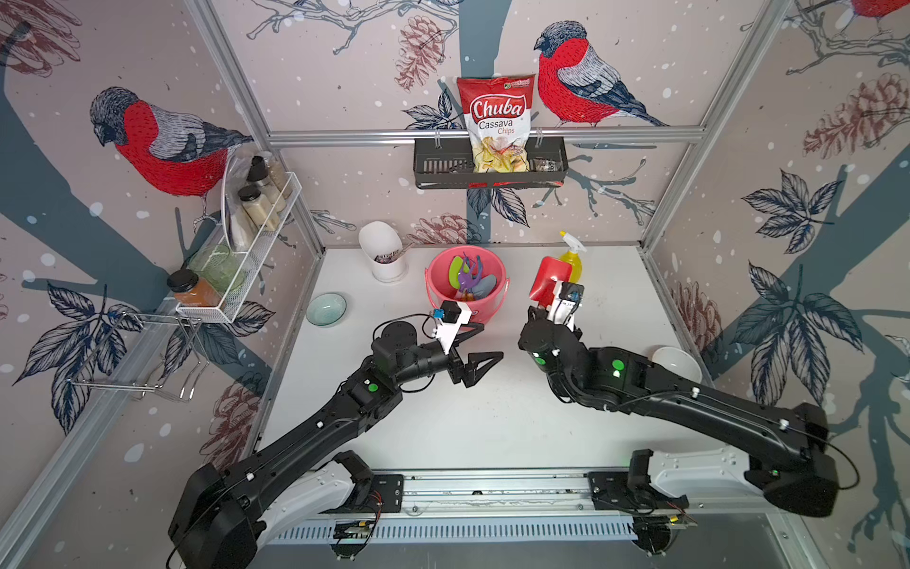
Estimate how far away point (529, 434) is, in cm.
82.6
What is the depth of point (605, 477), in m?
0.767
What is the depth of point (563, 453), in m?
0.801
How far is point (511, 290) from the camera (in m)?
0.921
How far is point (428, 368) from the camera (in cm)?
61.3
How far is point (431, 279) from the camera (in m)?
0.912
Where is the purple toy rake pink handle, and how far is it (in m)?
(470, 273), 0.983 m
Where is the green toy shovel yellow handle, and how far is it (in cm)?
(453, 270), 99.8 cm
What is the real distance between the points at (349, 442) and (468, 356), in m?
0.229
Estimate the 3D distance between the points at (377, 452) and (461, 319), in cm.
44.7
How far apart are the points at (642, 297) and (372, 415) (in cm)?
91.2
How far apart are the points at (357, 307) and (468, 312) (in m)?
0.591
